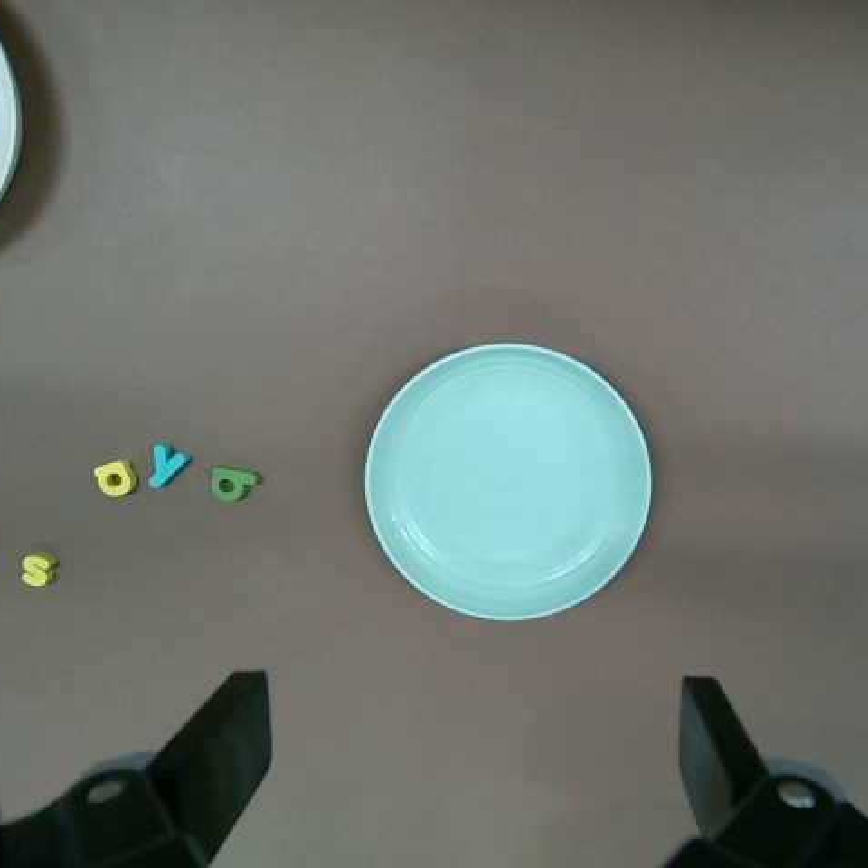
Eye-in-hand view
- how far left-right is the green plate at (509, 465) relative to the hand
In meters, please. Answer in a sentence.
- Seen from the wrist camera, the green plate at (509, 465) is offset from the fingertips by 0.001 m to the right.
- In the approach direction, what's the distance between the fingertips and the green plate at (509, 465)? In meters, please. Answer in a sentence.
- Along the tool axis, the green plate at (509, 465) sits beyond the tool tip by 0.344 m.
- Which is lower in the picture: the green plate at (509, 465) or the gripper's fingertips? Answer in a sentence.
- The gripper's fingertips are lower in the picture.
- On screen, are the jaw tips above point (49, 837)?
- Yes.
